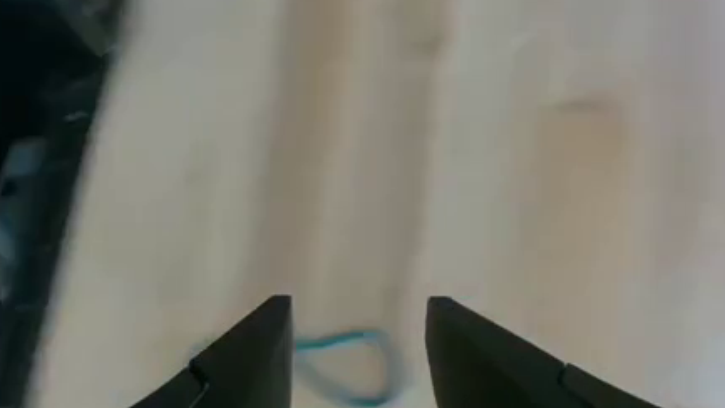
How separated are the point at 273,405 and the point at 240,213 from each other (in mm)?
148

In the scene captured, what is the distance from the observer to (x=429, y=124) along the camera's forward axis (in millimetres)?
242

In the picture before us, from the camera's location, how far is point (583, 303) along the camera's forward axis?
0.776 ft

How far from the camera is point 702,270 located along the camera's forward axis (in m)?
0.248

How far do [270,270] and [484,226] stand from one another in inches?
3.64

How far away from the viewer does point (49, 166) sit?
0.699 feet

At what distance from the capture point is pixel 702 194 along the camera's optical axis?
0.838 ft

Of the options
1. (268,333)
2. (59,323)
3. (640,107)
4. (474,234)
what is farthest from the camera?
(640,107)

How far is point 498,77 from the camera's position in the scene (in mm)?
252

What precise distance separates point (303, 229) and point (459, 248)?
6.6 cm

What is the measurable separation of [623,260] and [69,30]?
0.238m

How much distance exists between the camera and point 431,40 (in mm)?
251

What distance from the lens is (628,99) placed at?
0.260 m

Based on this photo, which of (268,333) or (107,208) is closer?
(268,333)

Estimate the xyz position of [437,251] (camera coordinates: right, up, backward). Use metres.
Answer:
(0.031, -0.020, -0.231)

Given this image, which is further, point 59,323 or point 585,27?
point 585,27

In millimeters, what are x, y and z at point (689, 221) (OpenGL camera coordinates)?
(144, -8, -252)

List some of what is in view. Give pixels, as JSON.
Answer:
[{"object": "loose teal rubber band", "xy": [350, 360]}]
